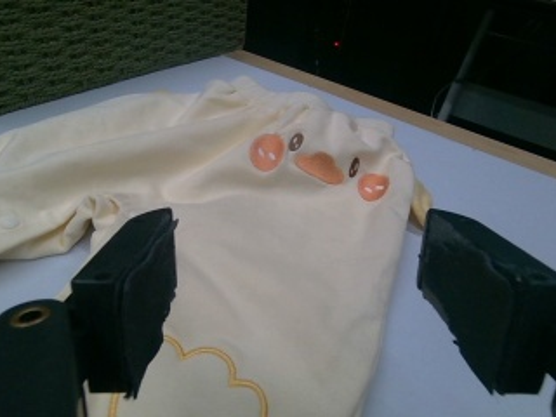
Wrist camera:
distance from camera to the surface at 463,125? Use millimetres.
Looks like 1655 millimetres.

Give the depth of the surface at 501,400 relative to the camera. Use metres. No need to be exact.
Estimated at 0.18 metres.

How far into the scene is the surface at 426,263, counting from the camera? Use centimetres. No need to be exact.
Estimated at 10 centimetres.

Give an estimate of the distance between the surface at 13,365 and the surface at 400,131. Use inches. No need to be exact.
The distance is about 16 inches.

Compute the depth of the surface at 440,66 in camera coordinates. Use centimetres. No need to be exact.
Roughly 161 centimetres from the viewpoint.

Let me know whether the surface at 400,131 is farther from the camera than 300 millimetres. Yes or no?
yes

